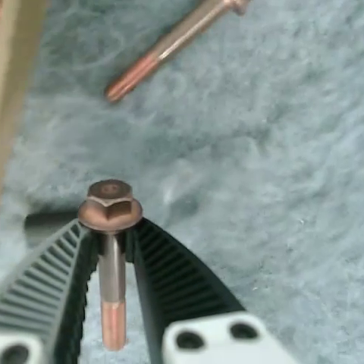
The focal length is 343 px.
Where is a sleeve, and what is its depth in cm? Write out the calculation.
Pixel: (42, 223)
Opposite edges: (25, 234), (65, 207)
Apparent span = √((65 − 25)² + (234 − 207)²) = 48 px
Real span ≈ 2.4 cm
Distance = focal length × real span ÷ apparent span = 343 × 2.4 ÷ 48 = 17.1 cm
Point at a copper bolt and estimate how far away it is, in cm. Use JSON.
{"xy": [111, 265], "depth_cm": 12.2}
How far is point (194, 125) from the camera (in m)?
0.166
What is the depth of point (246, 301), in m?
0.203
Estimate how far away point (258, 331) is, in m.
0.075
